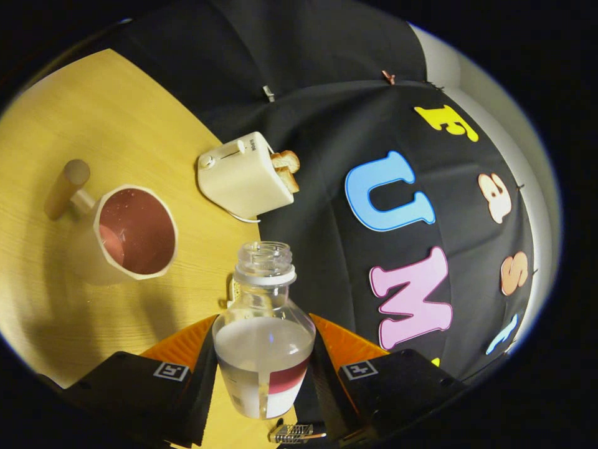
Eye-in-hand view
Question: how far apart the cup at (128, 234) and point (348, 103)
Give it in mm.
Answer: Just about 1087 mm.

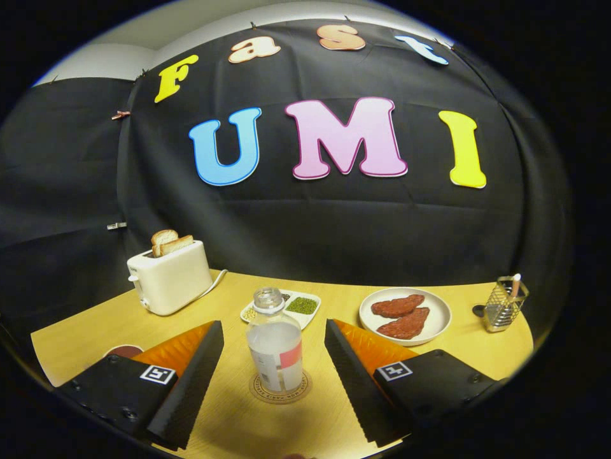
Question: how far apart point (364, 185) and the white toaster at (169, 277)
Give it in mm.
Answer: Just about 590 mm.

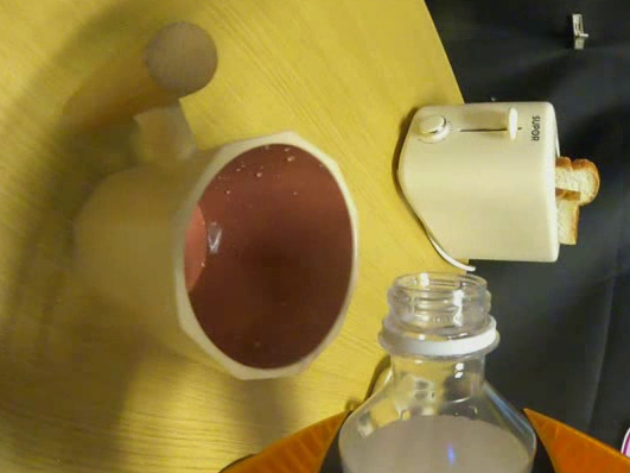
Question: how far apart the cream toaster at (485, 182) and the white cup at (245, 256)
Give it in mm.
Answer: Just about 256 mm.

